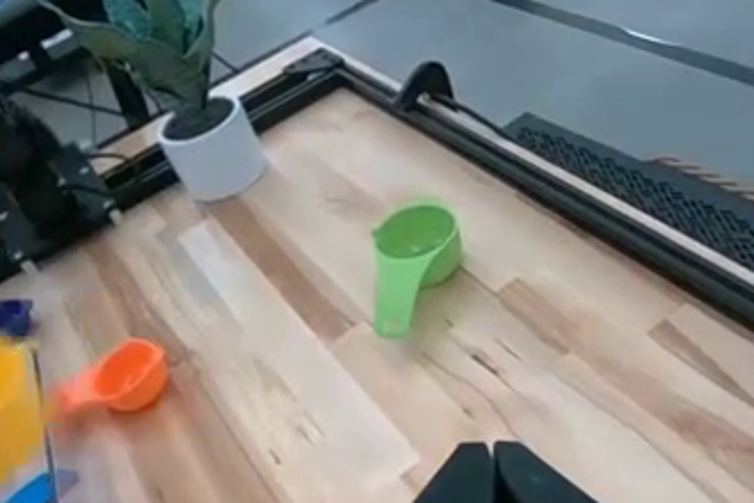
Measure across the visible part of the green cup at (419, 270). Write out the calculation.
Actual size ≈ 6.4 cm
Edge pixels: (378, 270), (453, 270)
Size in the image = 453 - 378 = 75 px
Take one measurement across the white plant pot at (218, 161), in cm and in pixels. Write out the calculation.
Actual size ≈ 9.0 cm
Edge pixels: (176, 168), (252, 130)
Size in the image = √((252 - 176)² + (168 - 130)²) = 85 px
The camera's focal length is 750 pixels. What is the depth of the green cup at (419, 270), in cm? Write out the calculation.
Depth = focal length · actual size / size in the image = 750 · 6.4 / 75 = 64.0 cm
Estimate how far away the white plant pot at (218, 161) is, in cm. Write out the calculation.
Depth = focal length · actual size / size in the image = 750 · 9.0 / 85 = 79.4 cm
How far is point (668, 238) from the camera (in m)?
0.583
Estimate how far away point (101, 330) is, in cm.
71.2
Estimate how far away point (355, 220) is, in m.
0.727
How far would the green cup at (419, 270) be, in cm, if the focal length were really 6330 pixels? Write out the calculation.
Depth = focal length · actual size / size in the image = 6330 · 6.4 / 75 = 540.2 cm
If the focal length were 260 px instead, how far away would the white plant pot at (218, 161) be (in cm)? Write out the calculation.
Depth = focal length · actual size / size in the image = 260 · 9.0 / 85 = 27.5 cm
